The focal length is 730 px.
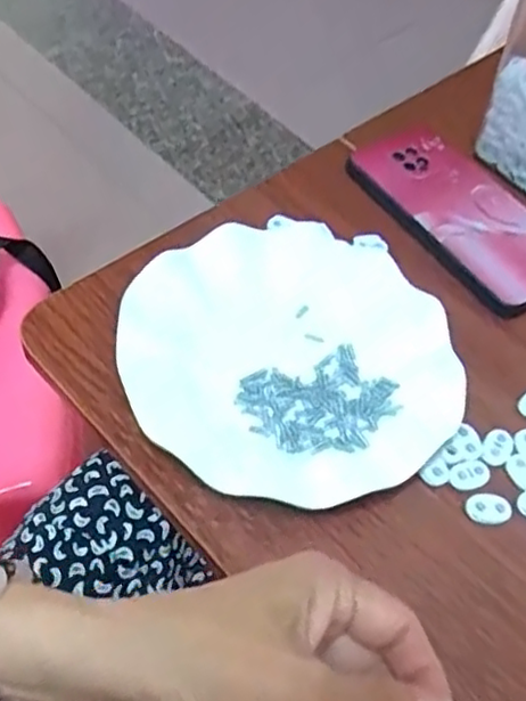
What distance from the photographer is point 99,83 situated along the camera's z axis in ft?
4.943

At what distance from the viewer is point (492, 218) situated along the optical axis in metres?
0.523

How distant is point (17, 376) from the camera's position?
689mm

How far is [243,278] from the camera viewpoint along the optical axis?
0.459m

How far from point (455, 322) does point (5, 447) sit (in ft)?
1.367

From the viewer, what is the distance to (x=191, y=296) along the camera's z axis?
1.447 feet

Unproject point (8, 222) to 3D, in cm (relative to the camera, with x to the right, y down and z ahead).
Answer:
(-28.3, -14.2, 81.3)

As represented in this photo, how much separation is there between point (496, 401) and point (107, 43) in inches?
53.58

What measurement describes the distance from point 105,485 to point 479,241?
0.294 meters

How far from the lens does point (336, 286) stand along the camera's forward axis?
470mm

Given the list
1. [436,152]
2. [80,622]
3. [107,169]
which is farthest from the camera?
[107,169]

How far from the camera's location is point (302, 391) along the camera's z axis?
0.418 metres

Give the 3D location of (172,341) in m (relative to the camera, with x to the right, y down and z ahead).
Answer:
(-0.052, -0.005, 0.418)

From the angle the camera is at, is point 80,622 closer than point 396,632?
Yes

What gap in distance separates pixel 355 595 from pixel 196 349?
191 mm

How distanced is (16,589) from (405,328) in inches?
11.02

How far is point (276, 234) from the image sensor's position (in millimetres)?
484

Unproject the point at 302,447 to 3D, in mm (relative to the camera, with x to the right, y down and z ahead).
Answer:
(21, 53, 399)

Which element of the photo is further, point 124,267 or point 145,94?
point 145,94

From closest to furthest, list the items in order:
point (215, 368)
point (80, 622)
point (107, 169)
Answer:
1. point (80, 622)
2. point (215, 368)
3. point (107, 169)

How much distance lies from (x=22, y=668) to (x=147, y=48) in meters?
1.519

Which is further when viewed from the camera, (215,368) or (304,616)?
(215,368)

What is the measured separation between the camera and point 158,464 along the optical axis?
385 millimetres
